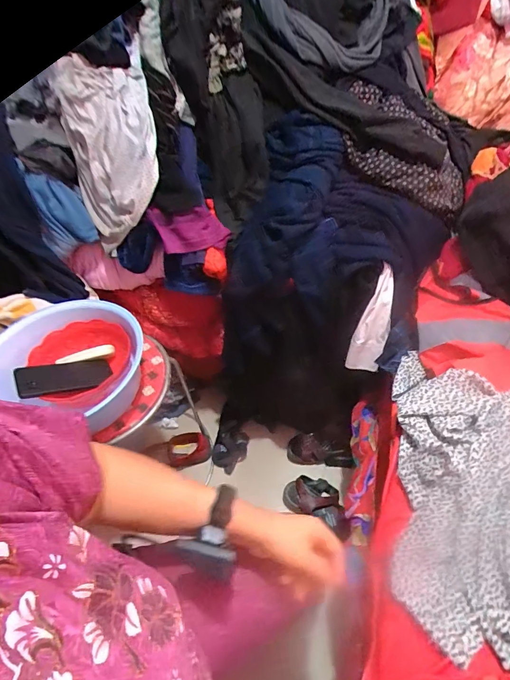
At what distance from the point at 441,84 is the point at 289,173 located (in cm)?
68.2

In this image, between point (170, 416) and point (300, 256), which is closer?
point (300, 256)

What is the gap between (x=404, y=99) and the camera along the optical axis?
26.96 inches

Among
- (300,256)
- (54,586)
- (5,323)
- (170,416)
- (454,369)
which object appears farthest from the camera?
(170,416)

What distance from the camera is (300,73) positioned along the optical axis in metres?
0.680

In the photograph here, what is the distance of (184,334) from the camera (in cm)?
90.3

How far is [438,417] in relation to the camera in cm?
53.1

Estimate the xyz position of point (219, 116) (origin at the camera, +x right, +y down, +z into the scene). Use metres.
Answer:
(-0.072, -0.454, 0.741)

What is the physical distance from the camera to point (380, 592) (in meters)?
0.455

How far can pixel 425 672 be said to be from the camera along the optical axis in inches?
15.73

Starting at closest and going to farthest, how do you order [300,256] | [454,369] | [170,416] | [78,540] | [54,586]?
[54,586] < [78,540] < [454,369] < [300,256] < [170,416]

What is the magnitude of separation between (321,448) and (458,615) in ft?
2.154

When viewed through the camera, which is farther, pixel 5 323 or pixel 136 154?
pixel 5 323

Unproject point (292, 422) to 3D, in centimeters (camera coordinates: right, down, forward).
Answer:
(11.2, 24.8, 109.7)

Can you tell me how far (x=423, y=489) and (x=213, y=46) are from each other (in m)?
0.795

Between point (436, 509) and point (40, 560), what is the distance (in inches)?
18.23

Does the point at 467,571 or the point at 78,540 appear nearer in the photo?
the point at 78,540

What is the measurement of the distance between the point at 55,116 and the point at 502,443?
3.044 feet

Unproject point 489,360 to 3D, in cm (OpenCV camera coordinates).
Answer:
(37.1, 3.3, 57.9)

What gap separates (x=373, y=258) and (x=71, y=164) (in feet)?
2.027

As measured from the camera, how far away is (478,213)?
62.6 cm

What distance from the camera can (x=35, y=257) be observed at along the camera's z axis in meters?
0.772

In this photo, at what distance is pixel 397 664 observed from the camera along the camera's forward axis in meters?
0.409
